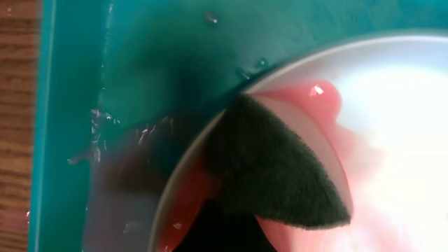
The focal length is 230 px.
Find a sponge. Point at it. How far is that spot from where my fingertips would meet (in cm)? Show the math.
Where the fingertips would meet: pixel (222, 207), depth ≈ 9.5 cm
Sponge: pixel (285, 187), depth ≈ 7.9 cm
Forward = object depth − fingertip depth = 7.9 − 9.5 = -1.6 cm
Right of the fingertips ≈ 2.2 cm
Down from the fingertips ≈ -1.2 cm
Straight-line distance = √(forward² + right² + down²) = √((-1.6)² + 2.2² + (-1.2)²) = 3.0 cm
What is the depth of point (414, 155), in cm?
10.0
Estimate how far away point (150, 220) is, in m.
0.105
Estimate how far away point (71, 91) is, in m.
0.086
